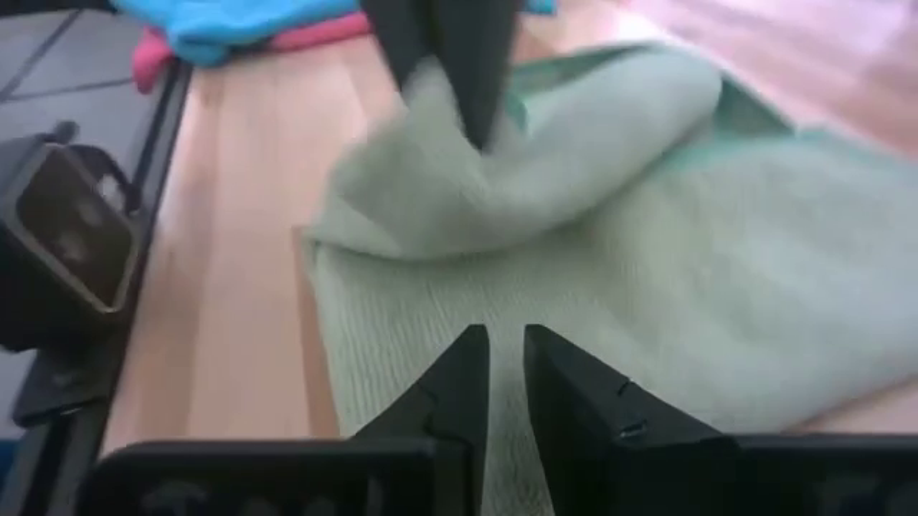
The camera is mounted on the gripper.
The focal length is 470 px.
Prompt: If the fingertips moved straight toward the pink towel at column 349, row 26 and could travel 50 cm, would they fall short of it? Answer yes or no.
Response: no

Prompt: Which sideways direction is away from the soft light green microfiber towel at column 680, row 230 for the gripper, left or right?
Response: left

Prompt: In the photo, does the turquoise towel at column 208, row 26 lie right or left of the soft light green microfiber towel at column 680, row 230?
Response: left

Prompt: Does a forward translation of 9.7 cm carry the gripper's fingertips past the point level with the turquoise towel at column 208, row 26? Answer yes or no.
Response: no

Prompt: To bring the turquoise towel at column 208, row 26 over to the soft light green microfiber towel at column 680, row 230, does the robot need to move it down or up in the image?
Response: down

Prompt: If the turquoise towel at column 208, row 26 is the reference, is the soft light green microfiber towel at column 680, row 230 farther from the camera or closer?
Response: closer

